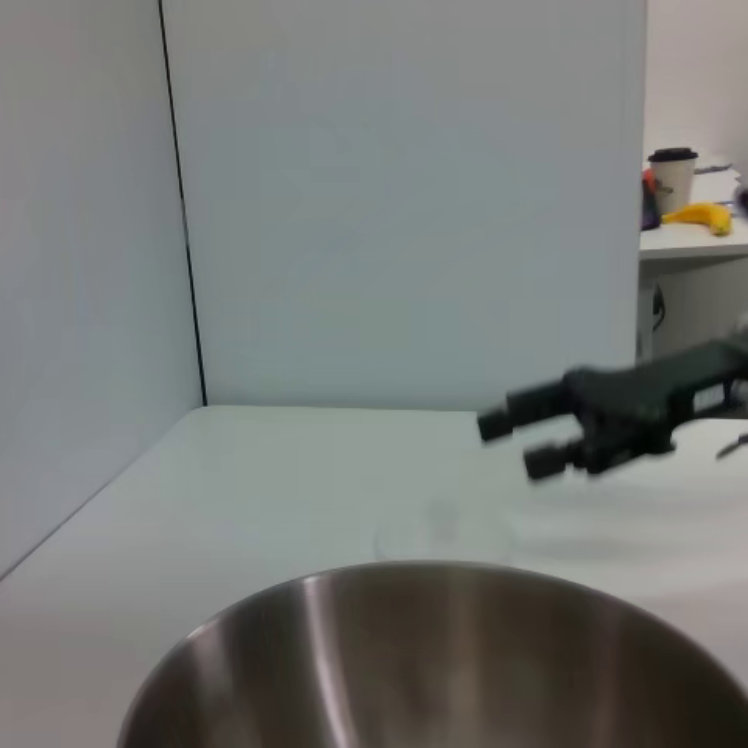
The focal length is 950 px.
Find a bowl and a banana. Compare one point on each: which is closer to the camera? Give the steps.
Bowl: pixel (430, 656), depth ≈ 41.3 cm
Banana: pixel (698, 218), depth ≈ 174.9 cm
Compare the depths: 41.3 < 174.9
Answer: bowl
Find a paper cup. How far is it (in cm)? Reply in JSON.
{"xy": [672, 176], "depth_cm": 181.8}
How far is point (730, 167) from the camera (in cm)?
218.5
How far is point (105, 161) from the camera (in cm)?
75.8
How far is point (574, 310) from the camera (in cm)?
81.9
